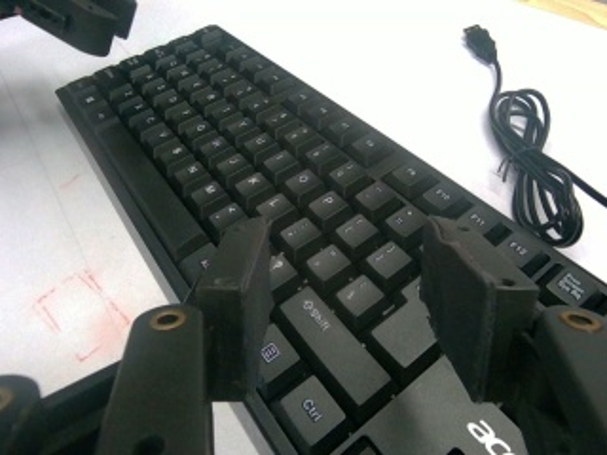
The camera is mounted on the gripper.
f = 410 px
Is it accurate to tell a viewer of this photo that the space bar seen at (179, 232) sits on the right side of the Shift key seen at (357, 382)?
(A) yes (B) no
B
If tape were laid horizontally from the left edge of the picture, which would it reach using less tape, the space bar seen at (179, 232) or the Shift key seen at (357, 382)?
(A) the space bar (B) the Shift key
A
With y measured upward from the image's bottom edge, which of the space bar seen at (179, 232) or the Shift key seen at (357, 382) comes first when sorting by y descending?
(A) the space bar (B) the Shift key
A
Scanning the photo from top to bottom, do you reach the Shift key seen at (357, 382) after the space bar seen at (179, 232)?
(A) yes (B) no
A
